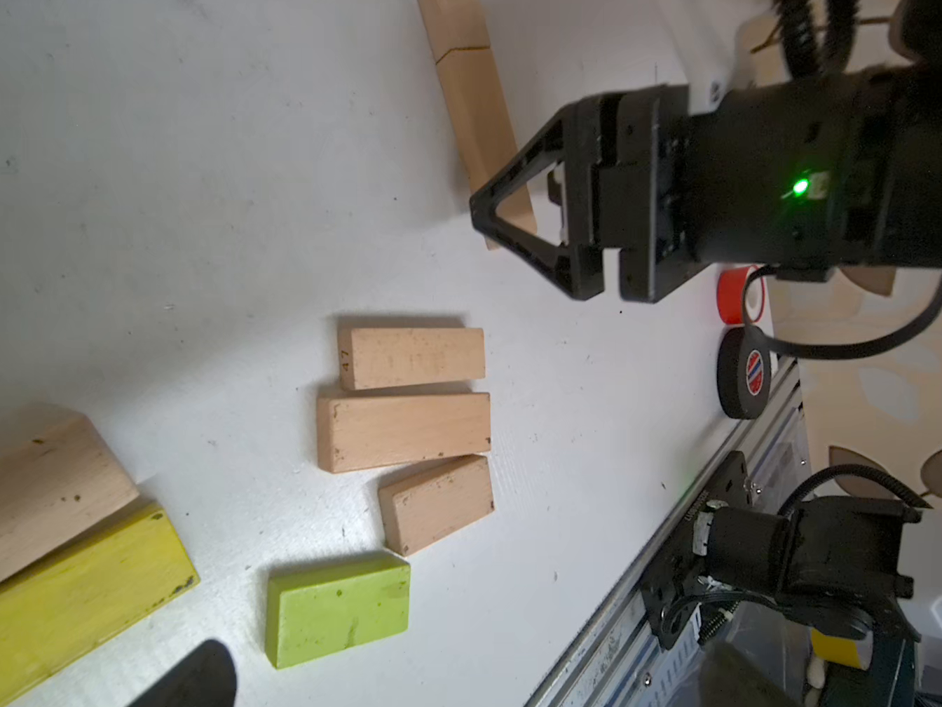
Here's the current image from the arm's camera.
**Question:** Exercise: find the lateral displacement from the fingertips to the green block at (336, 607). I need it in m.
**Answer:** 0.054 meters to the left

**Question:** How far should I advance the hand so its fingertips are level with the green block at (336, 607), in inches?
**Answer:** approx. 2.9 inches

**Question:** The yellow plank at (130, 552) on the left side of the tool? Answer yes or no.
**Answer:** yes

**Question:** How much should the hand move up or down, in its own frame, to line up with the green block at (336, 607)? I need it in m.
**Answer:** 0.071 meters down

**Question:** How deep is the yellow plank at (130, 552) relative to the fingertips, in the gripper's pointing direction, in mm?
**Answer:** approx. 52 millimeters

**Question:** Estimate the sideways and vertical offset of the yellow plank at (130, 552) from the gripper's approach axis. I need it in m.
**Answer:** 0.108 meters to the left; 0.021 meters down

